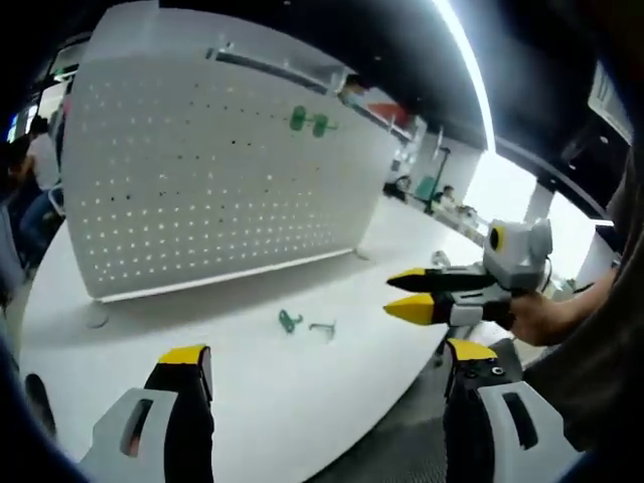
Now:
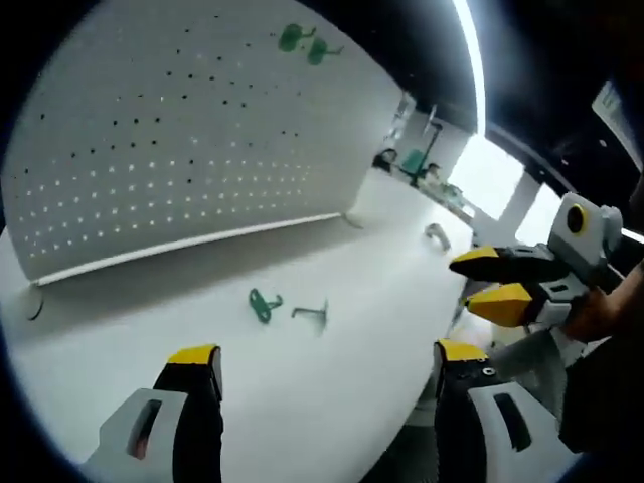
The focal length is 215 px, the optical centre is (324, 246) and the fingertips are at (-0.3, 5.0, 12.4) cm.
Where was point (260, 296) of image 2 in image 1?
[287, 315]
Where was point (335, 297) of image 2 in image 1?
[344, 315]
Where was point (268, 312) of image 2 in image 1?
[292, 326]
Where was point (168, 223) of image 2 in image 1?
[205, 257]
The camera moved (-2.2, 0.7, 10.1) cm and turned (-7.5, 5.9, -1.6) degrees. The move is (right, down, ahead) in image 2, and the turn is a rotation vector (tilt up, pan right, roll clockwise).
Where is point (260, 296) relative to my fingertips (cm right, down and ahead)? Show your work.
In image 1: (287, 315)
Lens distortion: too large to triangulate
Depth: about 23.0 cm
Right of the camera: about -7.3 cm
Down from the camera: about 5.7 cm
Offset = (right, down, depth) - fingertips = (-7.3, 5.7, 23.0) - (-0.3, 5.0, 12.4) = (-7.0, 0.7, 10.6) cm
Is that point where the fingertips would close? no
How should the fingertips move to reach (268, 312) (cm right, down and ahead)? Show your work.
In image 1: (292, 326)
Lens distortion: too large to triangulate
Depth: about 22.4 cm
Right of the camera: about -6.3 cm
Down from the camera: about 7.4 cm
Offset = (right, down, depth) - fingertips = (-6.3, 7.4, 22.4) - (-0.3, 5.0, 12.4) = (-6.0, 2.4, 10.0) cm
Is that point where the fingertips would close? no
